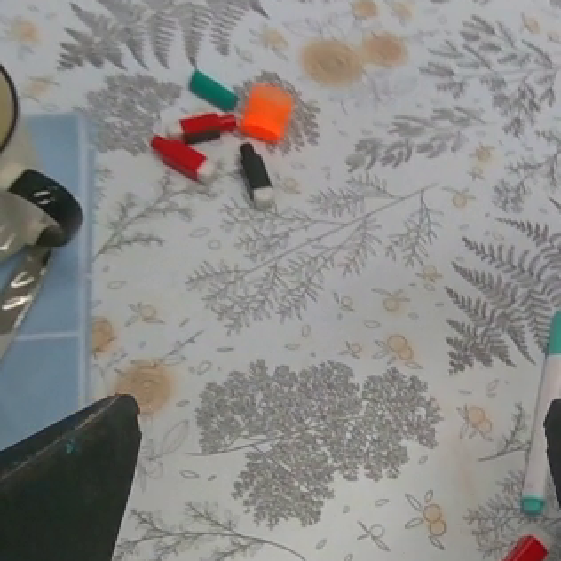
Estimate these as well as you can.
Can you tell how far the orange cap seen at (x=268, y=103) is from the camera? Use inches.
Answer: roughly 16.8 in
Edge to edge, how wide is the orange cap seen at (x=268, y=103)? Use inches.
Answer: roughly 1.1 in
